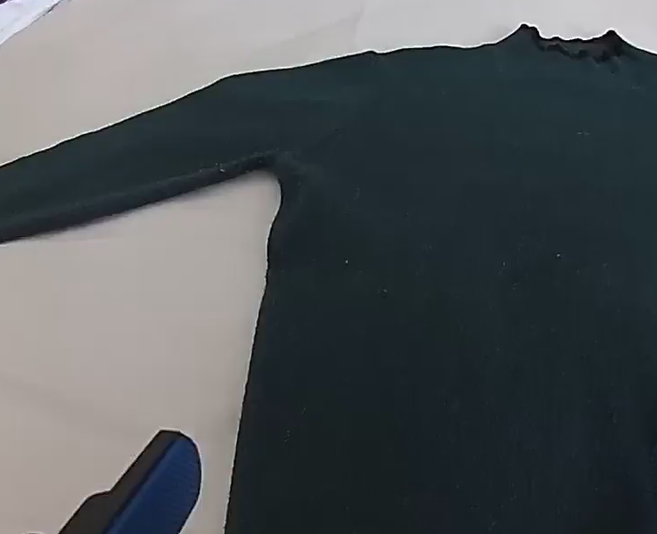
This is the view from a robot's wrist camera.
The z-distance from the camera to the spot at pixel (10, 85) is 22.8 inches.
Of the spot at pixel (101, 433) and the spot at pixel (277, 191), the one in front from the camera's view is the spot at pixel (101, 433).
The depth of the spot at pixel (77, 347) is 11.4 inches.
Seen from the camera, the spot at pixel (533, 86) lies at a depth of 14.7 inches.
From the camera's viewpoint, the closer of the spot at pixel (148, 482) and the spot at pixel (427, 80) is the spot at pixel (148, 482).
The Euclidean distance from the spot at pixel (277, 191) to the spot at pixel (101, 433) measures 7.5 inches.
